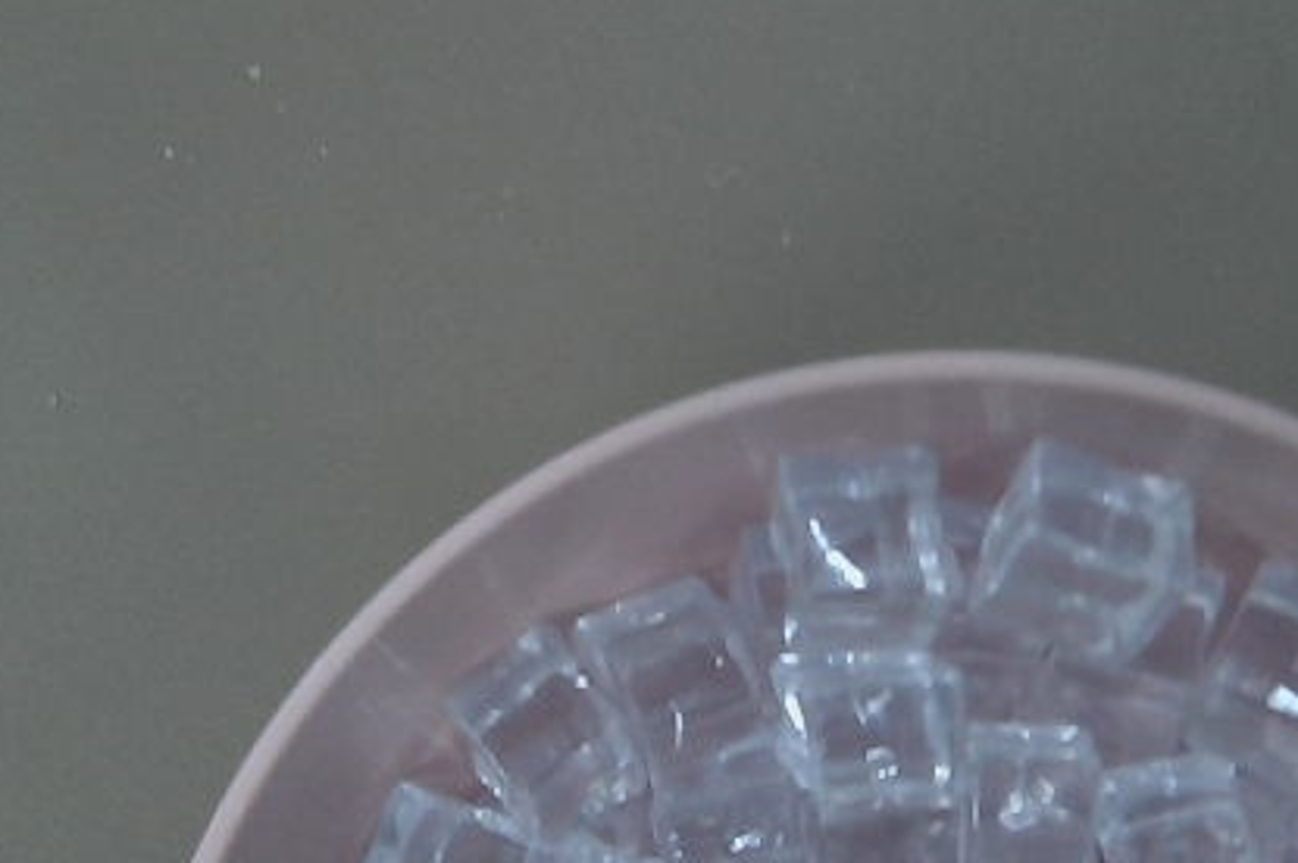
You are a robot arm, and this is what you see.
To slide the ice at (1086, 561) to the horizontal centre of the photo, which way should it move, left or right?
left

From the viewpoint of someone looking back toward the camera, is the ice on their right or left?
left

